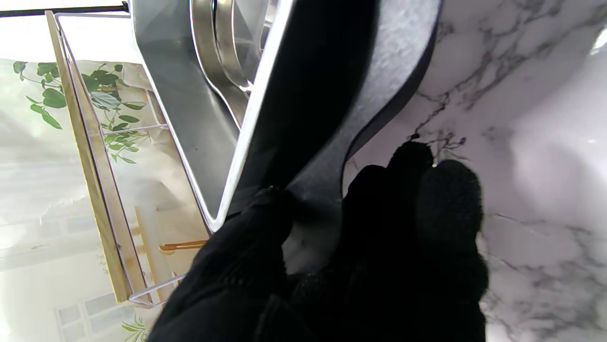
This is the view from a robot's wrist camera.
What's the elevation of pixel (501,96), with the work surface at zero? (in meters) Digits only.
0.000
